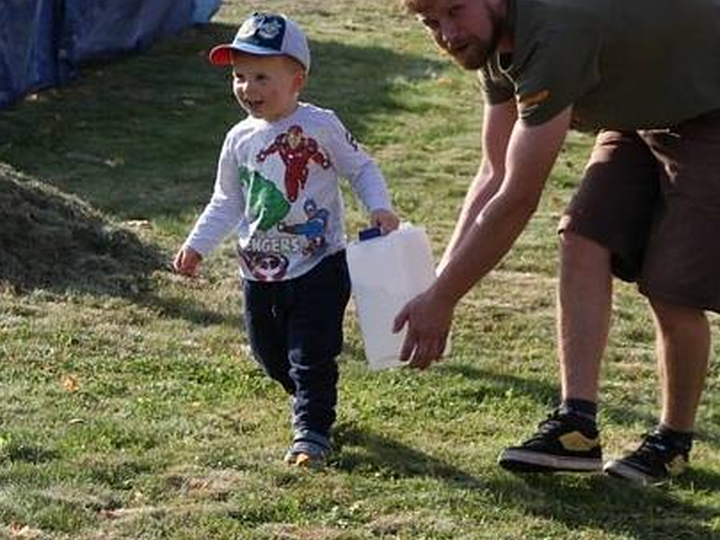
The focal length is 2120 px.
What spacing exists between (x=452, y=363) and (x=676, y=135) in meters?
1.58

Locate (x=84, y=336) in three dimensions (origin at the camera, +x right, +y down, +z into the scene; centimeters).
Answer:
(-83, 20, 638)

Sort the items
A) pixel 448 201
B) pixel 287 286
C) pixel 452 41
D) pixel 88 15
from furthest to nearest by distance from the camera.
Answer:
1. pixel 88 15
2. pixel 448 201
3. pixel 287 286
4. pixel 452 41

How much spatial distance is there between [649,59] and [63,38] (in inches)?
244

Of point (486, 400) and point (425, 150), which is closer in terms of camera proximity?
point (486, 400)

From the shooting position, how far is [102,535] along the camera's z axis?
474 cm

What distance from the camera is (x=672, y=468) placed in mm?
5290

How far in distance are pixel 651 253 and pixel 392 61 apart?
6629mm

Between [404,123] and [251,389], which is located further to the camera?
[404,123]

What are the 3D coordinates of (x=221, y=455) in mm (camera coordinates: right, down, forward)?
(-346, 463, 5316)

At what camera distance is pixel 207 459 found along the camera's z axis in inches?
208

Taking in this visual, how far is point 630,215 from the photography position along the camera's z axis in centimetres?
506

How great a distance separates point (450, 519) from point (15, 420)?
4.19 feet

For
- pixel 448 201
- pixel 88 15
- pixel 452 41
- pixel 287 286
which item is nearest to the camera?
pixel 452 41

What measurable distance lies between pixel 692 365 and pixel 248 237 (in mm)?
1156

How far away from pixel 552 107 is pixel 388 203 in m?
0.89

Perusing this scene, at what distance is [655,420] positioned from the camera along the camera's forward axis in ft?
19.3

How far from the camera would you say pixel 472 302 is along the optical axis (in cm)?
706

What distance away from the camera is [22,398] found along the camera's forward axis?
5.74m

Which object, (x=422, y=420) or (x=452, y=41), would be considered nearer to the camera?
(x=452, y=41)

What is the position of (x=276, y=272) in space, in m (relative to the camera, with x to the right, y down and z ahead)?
(-0.21, 0.01, 5.32)

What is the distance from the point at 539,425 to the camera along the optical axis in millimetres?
5450

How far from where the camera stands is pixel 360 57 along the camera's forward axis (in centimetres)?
1153
